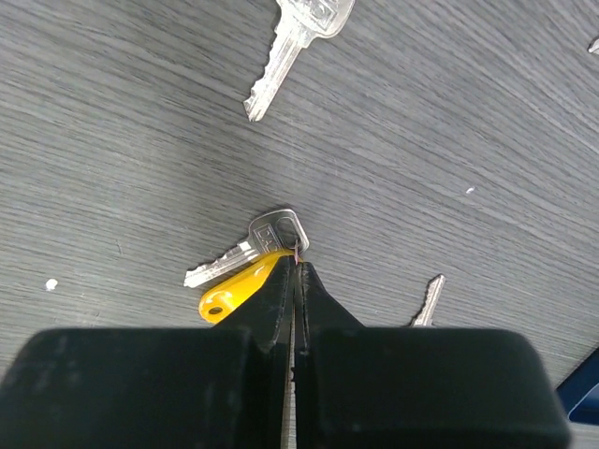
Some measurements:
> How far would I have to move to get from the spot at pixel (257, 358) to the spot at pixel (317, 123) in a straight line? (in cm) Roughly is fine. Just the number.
10
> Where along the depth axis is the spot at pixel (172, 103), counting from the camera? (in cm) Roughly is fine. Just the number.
12
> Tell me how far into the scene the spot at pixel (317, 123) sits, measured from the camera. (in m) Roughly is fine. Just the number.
0.13
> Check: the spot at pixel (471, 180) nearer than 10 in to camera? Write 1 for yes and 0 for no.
1
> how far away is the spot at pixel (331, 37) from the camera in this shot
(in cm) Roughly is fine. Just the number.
12
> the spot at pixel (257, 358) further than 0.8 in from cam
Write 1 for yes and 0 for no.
1
